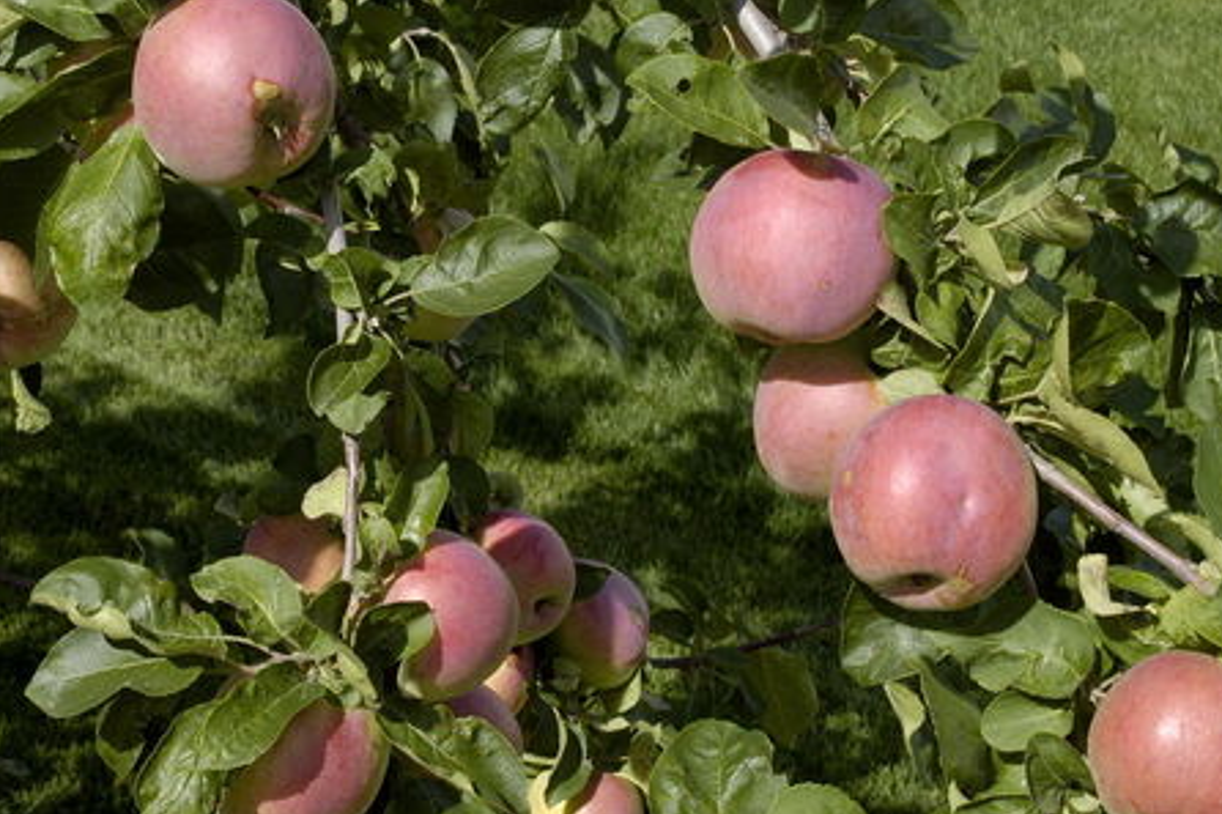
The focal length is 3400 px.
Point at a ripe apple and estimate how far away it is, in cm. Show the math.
Position in the image: (932, 502)
Endpoints: (908, 609), (960, 398)
Apparent size = √((960 - 908)² + (609 - 398)²) = 217 px
Physical size ≈ 7.3 cm
Distance = focal length · physical size / apparent size = 3400 · 7.3 / 217 = 114.4 cm
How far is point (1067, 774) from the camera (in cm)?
114.3
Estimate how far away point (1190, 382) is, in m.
1.321
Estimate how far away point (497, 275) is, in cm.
119.1
